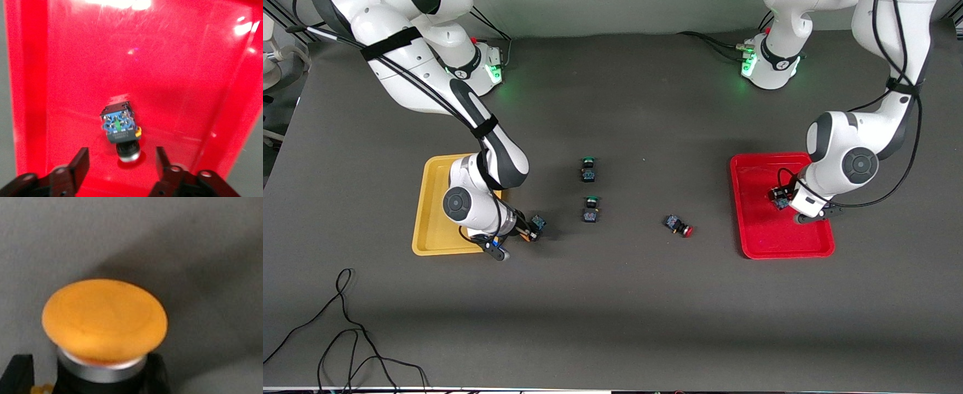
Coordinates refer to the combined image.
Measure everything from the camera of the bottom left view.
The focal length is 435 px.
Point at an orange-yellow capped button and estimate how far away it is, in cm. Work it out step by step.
Pixel: (103, 325)
Edge pixels: (42, 322), (167, 322)
Size in the image = 167 - 42 = 125 px
Real size ≈ 3.7 cm
Depth = focal length × real size / size in the image = 435 × 3.7 / 125 = 12.9 cm
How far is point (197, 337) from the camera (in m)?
0.163
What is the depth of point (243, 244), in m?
0.148
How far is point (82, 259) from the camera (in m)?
0.156
